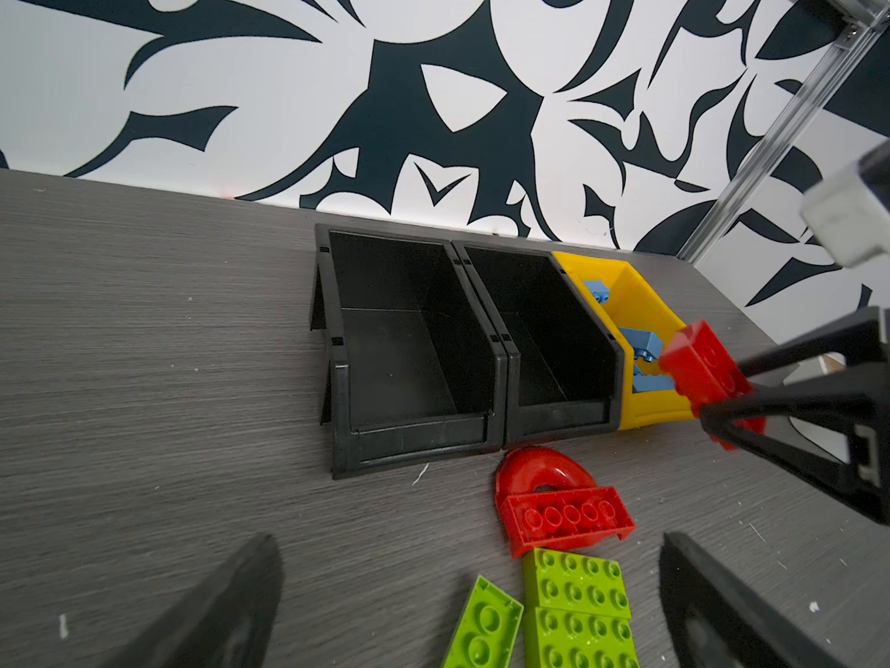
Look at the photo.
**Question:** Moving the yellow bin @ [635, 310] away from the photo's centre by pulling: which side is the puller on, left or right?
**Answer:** right

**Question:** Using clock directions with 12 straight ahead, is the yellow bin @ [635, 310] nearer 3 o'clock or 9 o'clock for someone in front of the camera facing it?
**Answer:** 9 o'clock

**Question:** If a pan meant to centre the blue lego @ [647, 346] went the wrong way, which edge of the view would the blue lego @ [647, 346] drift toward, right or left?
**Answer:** right

